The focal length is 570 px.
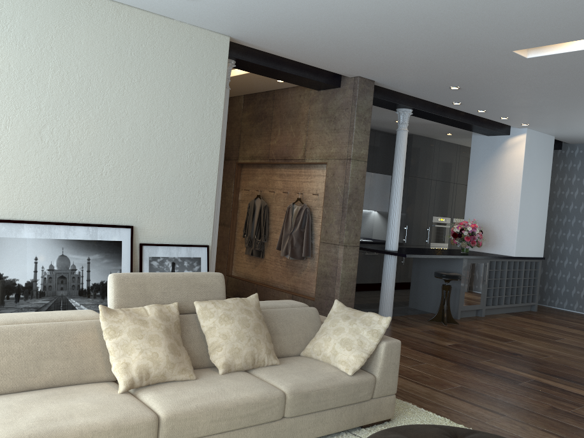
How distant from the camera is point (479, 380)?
5.18 meters

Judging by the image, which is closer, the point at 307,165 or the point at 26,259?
the point at 26,259

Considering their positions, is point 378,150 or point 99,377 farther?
point 378,150

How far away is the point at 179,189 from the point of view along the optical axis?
17.0 feet

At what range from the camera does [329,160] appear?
6.84 metres

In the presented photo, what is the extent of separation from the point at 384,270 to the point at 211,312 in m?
4.66

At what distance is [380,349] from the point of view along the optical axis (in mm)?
3804

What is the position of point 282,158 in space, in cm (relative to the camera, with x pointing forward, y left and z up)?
(755, 13, 81)

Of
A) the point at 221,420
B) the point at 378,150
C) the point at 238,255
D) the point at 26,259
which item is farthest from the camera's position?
the point at 378,150

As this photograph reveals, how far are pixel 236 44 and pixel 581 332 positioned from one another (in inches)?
247

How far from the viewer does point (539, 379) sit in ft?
17.8

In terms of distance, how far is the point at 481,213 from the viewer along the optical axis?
955 cm

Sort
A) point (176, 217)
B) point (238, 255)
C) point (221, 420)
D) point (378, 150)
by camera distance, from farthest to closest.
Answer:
point (378, 150), point (238, 255), point (176, 217), point (221, 420)

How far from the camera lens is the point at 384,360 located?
149 inches

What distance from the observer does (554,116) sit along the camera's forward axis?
7.86 metres

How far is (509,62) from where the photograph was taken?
5.42 metres

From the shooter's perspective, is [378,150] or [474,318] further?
[378,150]

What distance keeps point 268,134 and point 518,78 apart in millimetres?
3282

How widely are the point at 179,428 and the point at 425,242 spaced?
29.6 feet

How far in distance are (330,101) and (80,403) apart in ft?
16.3

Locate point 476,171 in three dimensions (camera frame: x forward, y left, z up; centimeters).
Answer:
(966, -315, 82)

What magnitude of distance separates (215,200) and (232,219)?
9.86 ft

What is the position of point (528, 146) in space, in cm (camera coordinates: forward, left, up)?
(908, -380, 117)
